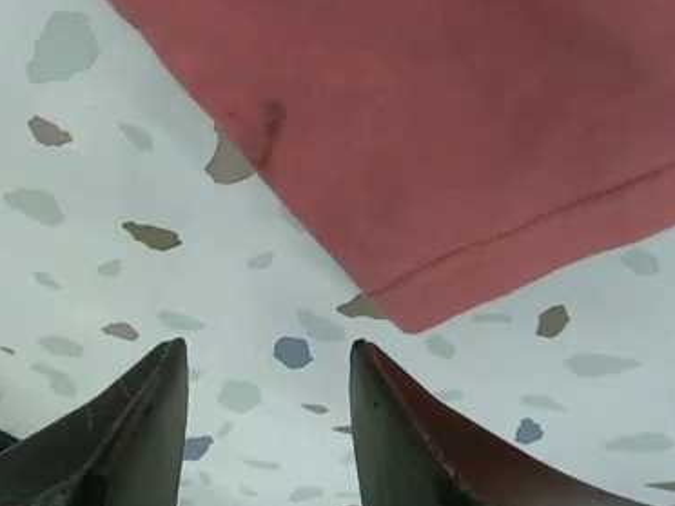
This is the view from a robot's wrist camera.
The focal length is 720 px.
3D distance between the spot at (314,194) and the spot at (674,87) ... 0.079 m
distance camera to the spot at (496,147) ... 0.163 m
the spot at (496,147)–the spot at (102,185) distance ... 0.095 m
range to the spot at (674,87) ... 0.151 m
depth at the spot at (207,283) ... 0.198 m
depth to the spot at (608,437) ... 0.246 m
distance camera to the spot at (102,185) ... 0.174 m
